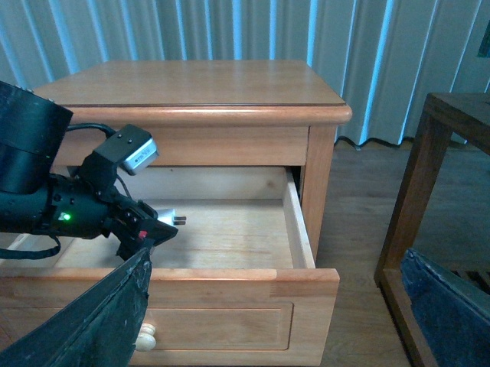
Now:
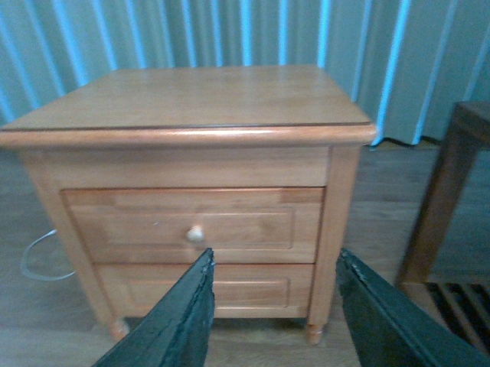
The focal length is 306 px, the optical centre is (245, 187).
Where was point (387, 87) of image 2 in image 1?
[373, 88]
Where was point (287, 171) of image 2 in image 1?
[269, 150]
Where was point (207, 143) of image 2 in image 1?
[194, 121]
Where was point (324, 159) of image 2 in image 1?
[303, 139]
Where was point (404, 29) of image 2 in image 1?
[389, 32]
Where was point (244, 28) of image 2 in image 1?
[235, 27]
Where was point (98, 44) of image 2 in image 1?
[91, 39]
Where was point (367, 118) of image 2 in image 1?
[343, 101]
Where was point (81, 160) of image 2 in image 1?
[73, 136]
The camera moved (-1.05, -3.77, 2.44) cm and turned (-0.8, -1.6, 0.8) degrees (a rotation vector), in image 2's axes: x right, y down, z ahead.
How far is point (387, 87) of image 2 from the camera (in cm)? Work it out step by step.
In image 1: (373, 88)
Lens distortion: small
Without the rotation = (373, 88) rotated by (0.8, 1.6, -0.8) degrees = (382, 80)
Disparity in y = 80 - 87 = -7 px, too small to triangulate
Depth by eye ~ 137.9 cm
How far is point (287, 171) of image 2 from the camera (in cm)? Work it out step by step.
In image 1: (269, 150)
Lens distortion: small
Without the rotation = (269, 150) rotated by (0.8, 1.6, -0.8) degrees = (277, 145)
Disparity in y = 145 - 171 = -26 px
Pixels from centre = 145 - 187 = -42 px
Depth = (focal length * move down - pixels from centre * move ahead) / disparity = (306 * (-3.77) - (-42) * 2.44) / (-26) = (-1153.62 - (-102.48)) / (-26) = -1051.14 / (-26) = 40.4 cm
